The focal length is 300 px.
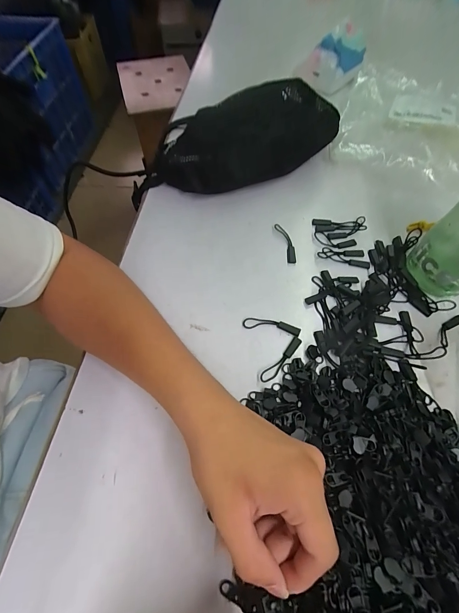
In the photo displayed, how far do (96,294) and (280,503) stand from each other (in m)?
0.20

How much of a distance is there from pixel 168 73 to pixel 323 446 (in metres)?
1.31

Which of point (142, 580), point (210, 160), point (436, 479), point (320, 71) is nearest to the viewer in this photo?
point (142, 580)

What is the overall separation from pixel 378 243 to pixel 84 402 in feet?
1.24

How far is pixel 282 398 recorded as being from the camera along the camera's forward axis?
11.09 inches

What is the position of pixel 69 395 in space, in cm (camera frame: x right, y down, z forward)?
(-15.0, 8.4, 28.3)

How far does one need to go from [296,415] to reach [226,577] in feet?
0.42

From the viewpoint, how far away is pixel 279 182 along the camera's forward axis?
41.8 centimetres

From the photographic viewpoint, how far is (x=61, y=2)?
1.49m

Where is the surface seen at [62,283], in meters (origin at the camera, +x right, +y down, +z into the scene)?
(-0.143, -0.019, 0.258)

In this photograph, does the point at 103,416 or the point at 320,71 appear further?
the point at 320,71

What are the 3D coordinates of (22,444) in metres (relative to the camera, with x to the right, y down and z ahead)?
(-0.222, 0.148, 0.324)

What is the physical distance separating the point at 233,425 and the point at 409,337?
0.761ft

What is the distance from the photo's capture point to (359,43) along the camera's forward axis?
1.801 ft

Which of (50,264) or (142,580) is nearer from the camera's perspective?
(142,580)

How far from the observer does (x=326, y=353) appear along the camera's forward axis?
0.30 m

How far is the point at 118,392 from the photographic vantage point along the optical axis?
0.935 feet

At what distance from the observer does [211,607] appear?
214 mm

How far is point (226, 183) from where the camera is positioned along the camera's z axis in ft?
1.33

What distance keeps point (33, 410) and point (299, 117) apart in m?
0.48

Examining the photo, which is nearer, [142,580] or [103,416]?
[142,580]

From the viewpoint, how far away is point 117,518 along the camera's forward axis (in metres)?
0.24

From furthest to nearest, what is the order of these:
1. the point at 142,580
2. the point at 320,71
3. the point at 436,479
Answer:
the point at 320,71 > the point at 436,479 > the point at 142,580
